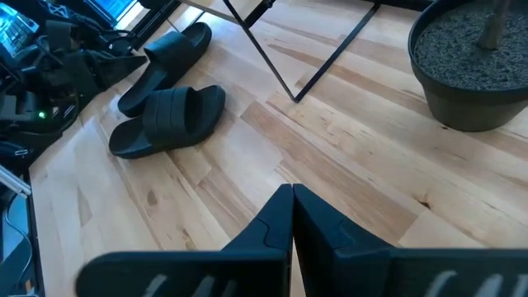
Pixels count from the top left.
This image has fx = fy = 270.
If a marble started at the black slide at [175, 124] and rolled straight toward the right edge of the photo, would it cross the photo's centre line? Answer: yes
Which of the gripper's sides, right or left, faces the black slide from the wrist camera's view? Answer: left
